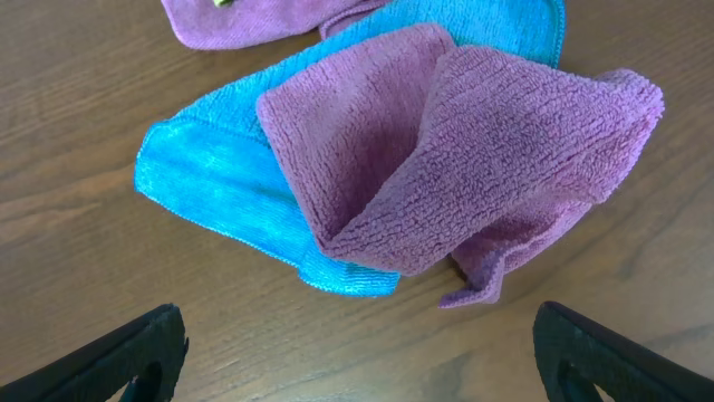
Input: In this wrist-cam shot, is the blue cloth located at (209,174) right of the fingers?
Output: no
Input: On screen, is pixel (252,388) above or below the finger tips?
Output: below
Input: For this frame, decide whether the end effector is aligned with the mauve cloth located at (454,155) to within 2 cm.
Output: no
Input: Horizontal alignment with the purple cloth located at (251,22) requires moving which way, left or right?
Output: left
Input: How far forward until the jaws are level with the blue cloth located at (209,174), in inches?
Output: roughly 6.0 in
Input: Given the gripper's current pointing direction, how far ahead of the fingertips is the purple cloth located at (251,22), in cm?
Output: roughly 20.3 cm
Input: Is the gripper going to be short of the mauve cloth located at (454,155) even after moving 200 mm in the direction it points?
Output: no
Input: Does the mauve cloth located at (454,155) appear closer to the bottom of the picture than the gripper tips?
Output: no
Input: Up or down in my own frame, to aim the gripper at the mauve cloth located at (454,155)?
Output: up
